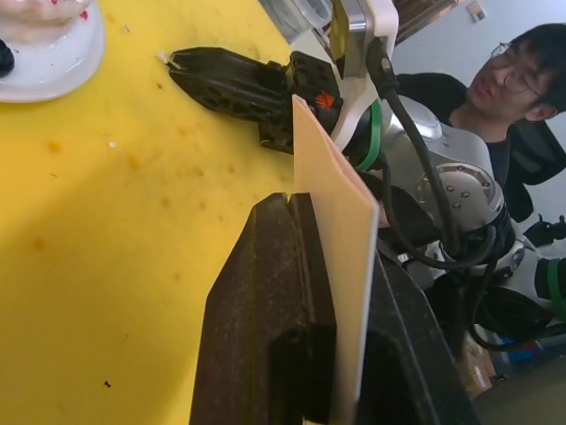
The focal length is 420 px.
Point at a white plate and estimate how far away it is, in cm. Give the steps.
Pixel: (53, 69)
Edges: (12, 44), (37, 101)
Span in pixels = √((37 − 12)² + (101 − 44)²) = 62 px
True span ≈ 2.2 cm
Depth = focal length × true span / span in pixels = 420 × 2.2 / 62 = 14.9 cm
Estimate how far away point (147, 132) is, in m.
0.199
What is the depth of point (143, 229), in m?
0.168
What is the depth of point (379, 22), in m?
0.209
